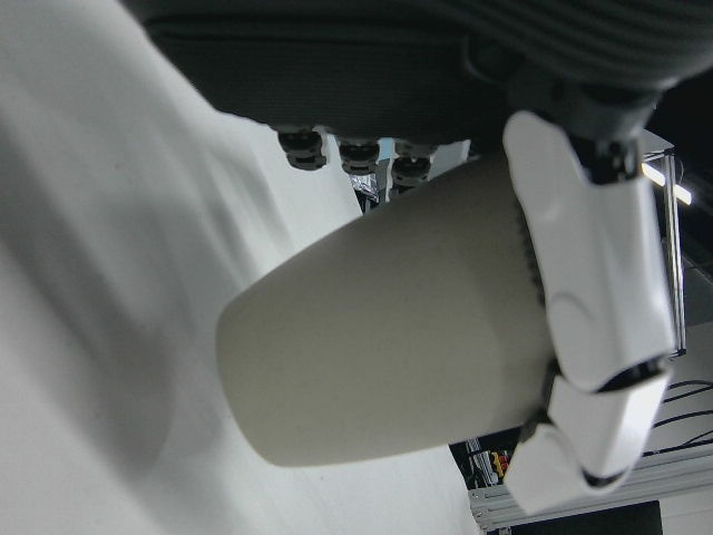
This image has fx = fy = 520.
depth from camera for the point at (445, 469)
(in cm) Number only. 65
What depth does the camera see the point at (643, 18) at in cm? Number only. 6
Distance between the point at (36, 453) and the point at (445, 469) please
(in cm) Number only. 61
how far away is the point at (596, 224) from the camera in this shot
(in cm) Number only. 7
